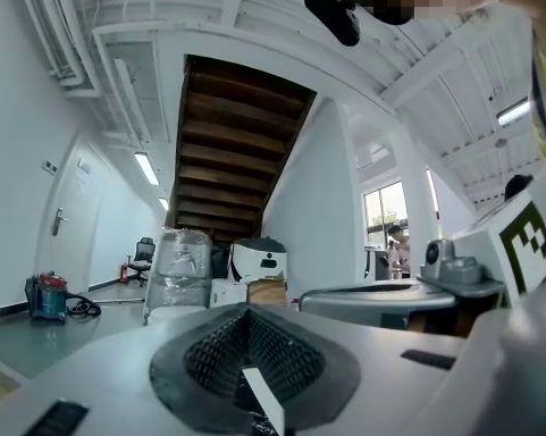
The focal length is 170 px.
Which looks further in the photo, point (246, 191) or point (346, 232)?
point (246, 191)

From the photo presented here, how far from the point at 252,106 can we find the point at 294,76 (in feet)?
1.79

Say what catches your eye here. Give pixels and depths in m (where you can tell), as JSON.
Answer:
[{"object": "red vacuum cleaner", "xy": [45, 296]}, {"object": "wooden staircase", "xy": [231, 140], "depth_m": 1.719}]

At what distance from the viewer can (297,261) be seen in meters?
1.75

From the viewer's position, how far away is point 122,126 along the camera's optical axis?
161.1 cm

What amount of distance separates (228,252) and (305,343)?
2.11 metres

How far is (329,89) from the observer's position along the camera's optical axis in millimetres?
1356

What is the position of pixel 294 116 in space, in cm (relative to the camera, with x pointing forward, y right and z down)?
(175.2, 26.4, -112.5)

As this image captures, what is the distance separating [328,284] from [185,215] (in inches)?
84.02

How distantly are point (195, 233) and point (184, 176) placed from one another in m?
0.82

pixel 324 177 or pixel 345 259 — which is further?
pixel 324 177

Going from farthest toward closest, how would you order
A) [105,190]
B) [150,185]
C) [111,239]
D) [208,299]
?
[150,185]
[111,239]
[105,190]
[208,299]

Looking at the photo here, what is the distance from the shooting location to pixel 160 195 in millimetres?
4278

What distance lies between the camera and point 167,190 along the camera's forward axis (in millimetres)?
4065

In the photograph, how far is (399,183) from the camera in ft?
21.62

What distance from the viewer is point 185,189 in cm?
203.2

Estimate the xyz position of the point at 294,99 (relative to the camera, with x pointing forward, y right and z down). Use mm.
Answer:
(1555, 251, -1206)

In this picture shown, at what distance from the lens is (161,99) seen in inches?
52.84
